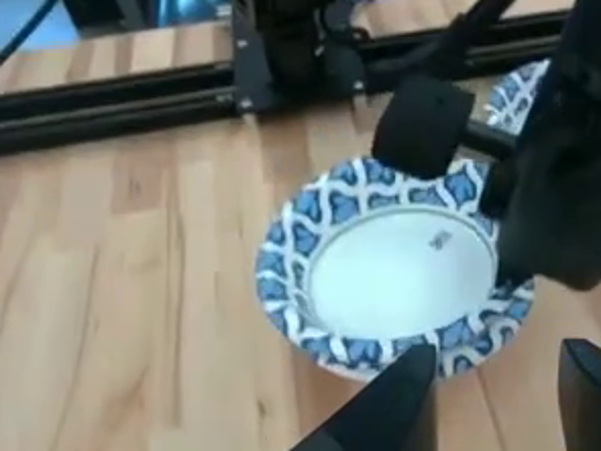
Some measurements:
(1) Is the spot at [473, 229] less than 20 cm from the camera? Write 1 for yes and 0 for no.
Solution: 0
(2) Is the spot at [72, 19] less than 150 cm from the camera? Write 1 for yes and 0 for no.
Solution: 0
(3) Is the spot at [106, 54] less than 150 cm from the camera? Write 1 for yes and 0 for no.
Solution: 1
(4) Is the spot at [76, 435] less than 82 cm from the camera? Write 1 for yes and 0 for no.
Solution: 1
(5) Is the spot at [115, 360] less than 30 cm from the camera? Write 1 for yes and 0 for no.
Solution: 0
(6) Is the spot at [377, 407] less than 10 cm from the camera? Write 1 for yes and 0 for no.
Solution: 1
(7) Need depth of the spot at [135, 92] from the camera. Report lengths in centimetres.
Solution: 70.9
